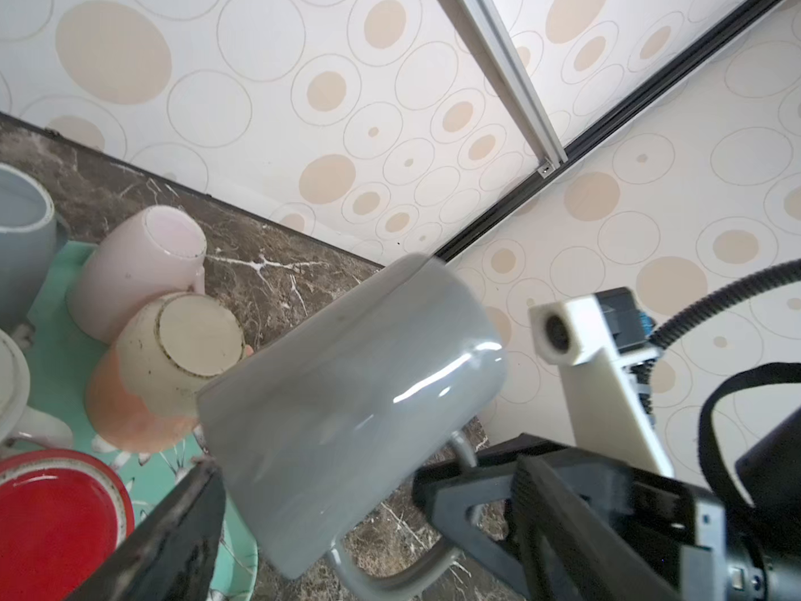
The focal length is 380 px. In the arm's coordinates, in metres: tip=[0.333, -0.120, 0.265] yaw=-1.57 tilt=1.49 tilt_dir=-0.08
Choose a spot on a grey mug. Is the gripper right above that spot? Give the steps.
Grey mug: at (332, 412)
Going straight down, the gripper lands at: (260, 545)
Offset right in the picture ≈ -0.002 m
Offset up in the picture ≈ 0.025 m
Picture right, in the arm's axes = (cos(yaw), sin(yaw)) = (cos(-1.57), sin(-1.57)) = (0.001, -1.000)
Picture up, in the arm's axes = (-sin(yaw), cos(yaw)) = (1.000, 0.001)
Move = offset right * picture right + offset up * picture up = -0.002 * (0.001, -1.000) + 0.025 * (1.000, 0.001) = (0.025, 0.002) m
New position = tip + move = (0.333, -0.120) + (0.025, 0.002) = (0.358, -0.118) m
Distance to move = sqrt(0.025^2 + 0.002^2) = 0.025 m
Lined up (within 0.02 m)? 0.025 >= 0.02, so no
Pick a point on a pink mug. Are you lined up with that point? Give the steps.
Pink mug: at (147, 261)
Going straight down, the gripper lands at: (260, 545)
Offset right in the picture ≈ -0.071 m
Offset up in the picture ≈ 0.196 m
Picture right, in the arm's axes = (cos(yaw), sin(yaw)) = (cos(-1.57), sin(-1.57)) = (0.001, -1.000)
Picture up, in the arm's axes = (-sin(yaw), cos(yaw)) = (1.000, 0.001)
Move = offset right * picture right + offset up * picture up = -0.071 * (0.001, -1.000) + 0.196 * (1.000, 0.001) = (0.196, 0.071) m
New position = tip + move = (0.333, -0.120) + (0.196, 0.071) = (0.529, -0.049) m
Distance to move = sqrt(0.196^2 + 0.071^2) = 0.208 m
Lined up (within 0.02 m)? 0.208 >= 0.02, so no
